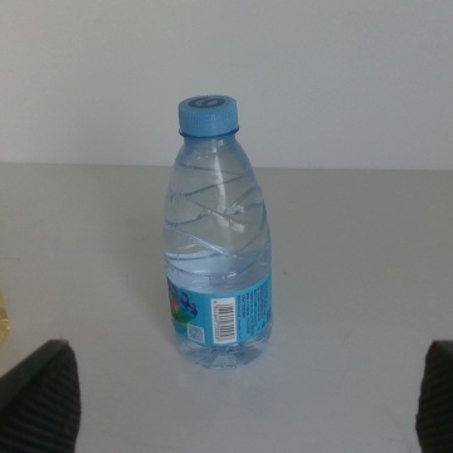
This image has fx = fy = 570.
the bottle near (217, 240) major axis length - 0.16 metres.
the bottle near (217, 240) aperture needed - 0.06 metres.
